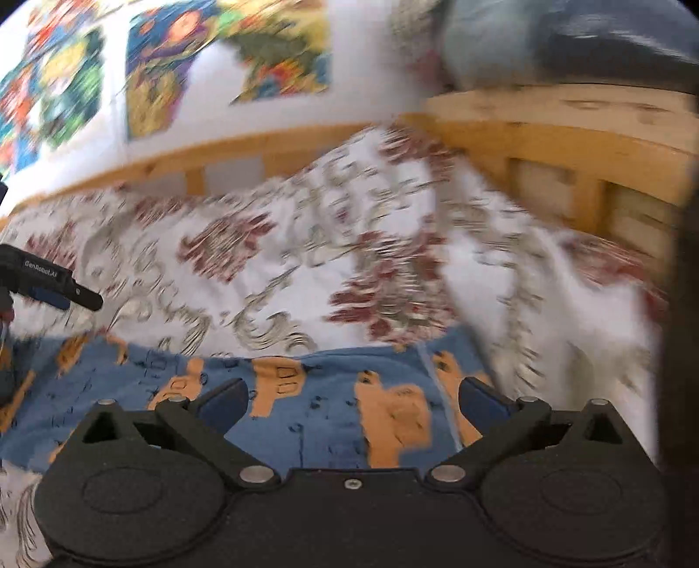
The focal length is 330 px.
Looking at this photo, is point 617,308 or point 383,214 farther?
point 383,214

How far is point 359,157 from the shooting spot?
514 millimetres

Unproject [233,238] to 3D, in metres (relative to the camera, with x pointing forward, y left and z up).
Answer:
(0.449, 0.178, 0.092)

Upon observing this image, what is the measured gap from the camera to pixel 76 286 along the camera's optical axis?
235 mm

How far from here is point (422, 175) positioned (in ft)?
1.410

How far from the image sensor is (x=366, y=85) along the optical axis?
673 millimetres

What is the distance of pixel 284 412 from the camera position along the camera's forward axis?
0.209 m

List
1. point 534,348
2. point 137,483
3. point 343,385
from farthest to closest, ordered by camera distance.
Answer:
1. point 343,385
2. point 534,348
3. point 137,483

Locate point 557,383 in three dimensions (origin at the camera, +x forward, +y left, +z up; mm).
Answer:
(151, -112, -45)

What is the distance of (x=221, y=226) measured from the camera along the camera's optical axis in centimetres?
47.5

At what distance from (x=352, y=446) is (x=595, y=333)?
0.144 m

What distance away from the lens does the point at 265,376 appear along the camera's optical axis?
0.247 meters

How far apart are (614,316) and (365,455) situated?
0.152 meters

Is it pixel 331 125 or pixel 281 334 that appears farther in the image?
pixel 331 125

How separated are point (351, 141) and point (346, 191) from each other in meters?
0.181

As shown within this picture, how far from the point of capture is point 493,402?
0.291 ft

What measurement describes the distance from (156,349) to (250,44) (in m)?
0.719

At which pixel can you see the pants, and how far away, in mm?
(322,407), 208 mm
